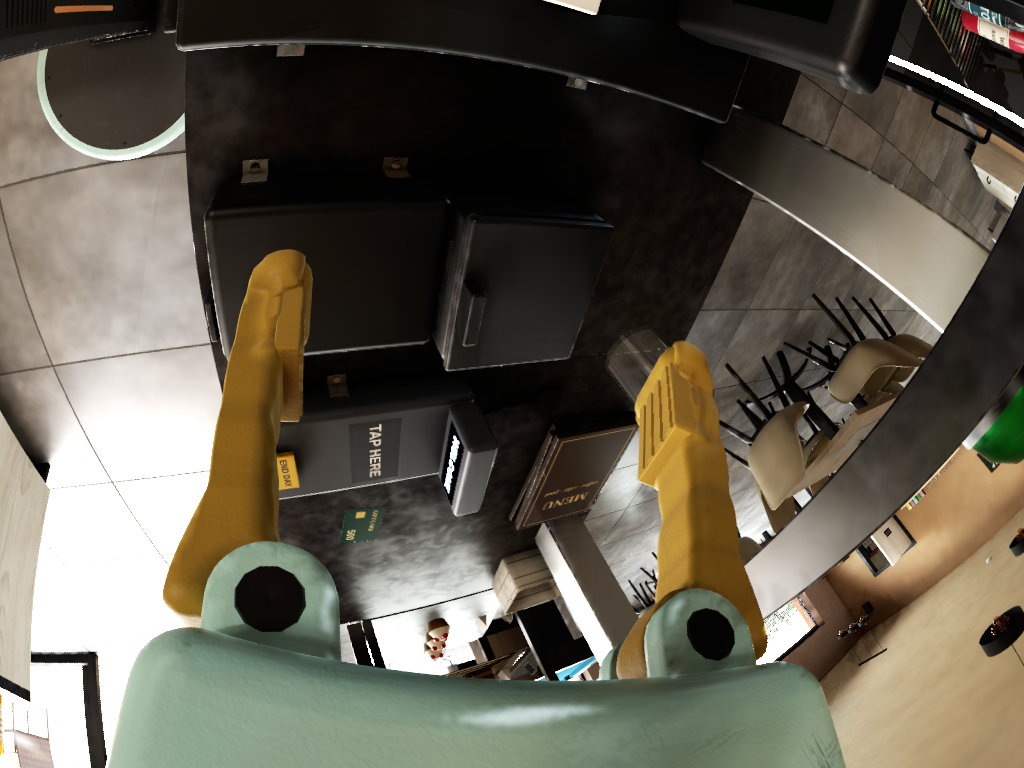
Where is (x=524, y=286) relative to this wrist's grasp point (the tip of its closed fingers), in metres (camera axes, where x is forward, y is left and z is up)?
(0.184, -0.015, 0.052)

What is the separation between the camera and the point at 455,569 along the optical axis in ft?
2.650

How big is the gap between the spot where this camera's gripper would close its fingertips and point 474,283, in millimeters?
165

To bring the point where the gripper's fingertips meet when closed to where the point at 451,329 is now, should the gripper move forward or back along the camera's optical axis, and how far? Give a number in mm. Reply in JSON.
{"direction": "forward", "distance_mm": 188}

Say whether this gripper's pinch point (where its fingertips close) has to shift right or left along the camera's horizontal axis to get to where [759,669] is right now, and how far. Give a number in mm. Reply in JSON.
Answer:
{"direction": "right", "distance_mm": 40}

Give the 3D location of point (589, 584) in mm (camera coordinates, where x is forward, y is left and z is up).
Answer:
(716, -125, -324)

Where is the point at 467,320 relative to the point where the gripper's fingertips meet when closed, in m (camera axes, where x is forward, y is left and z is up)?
(0.159, 0.021, 0.026)

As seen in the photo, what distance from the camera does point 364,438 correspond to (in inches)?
16.91

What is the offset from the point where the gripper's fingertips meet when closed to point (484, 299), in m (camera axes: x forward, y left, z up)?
(0.151, 0.010, 0.037)

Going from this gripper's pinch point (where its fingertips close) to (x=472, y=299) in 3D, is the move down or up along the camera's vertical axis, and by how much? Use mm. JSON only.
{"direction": "up", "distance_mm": 37}

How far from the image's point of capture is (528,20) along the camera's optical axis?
175mm

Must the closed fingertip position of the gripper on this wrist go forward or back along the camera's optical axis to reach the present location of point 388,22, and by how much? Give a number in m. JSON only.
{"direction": "forward", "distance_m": 0.020}

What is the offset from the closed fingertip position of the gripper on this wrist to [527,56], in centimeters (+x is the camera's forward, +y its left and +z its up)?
(5.4, -1.4, 14.1)

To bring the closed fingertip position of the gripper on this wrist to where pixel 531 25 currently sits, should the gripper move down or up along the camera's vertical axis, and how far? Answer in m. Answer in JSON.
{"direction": "up", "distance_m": 0.153}

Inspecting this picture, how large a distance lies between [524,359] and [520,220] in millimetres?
118

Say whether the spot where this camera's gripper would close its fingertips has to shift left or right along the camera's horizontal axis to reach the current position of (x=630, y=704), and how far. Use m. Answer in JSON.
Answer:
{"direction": "right", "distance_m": 0.019}

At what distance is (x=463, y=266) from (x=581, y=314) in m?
0.110

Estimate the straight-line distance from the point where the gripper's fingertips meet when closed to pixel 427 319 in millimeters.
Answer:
219

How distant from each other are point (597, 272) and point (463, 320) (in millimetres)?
108

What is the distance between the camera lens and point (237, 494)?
62 millimetres
